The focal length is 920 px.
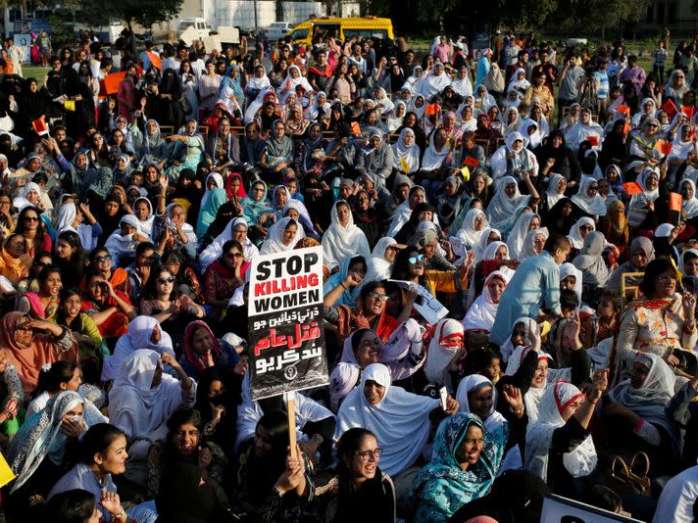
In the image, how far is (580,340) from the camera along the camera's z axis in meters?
7.05

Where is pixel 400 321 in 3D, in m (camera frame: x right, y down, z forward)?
(0.38, 0.45, 6.88)

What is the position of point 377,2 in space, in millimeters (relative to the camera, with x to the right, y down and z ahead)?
(928, -8315, 29566)

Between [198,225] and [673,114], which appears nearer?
[198,225]

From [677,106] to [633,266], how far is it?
771cm

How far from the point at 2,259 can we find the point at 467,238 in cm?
428

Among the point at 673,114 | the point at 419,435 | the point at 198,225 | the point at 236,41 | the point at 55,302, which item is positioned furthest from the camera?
the point at 236,41

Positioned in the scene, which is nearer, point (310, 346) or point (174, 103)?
point (310, 346)

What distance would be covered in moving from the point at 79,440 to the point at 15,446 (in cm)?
43

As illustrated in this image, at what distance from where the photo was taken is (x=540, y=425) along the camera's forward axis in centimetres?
503

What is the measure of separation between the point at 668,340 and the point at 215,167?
6.44 metres

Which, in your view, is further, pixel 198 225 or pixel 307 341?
pixel 198 225

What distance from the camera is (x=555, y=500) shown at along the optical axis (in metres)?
3.51

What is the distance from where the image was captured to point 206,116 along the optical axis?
14.1 meters

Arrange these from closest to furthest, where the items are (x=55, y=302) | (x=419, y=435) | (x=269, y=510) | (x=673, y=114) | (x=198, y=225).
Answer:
(x=269, y=510), (x=419, y=435), (x=55, y=302), (x=198, y=225), (x=673, y=114)

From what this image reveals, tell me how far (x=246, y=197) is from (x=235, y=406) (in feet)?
15.1

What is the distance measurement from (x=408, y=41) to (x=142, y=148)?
21.1 meters

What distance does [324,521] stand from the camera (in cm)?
444

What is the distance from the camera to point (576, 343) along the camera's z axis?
20.3 feet

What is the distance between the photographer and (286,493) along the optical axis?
4412mm

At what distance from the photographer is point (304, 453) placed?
492 centimetres

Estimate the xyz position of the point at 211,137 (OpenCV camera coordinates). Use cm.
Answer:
(-183, -165, 1232)

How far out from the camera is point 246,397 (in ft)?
18.7
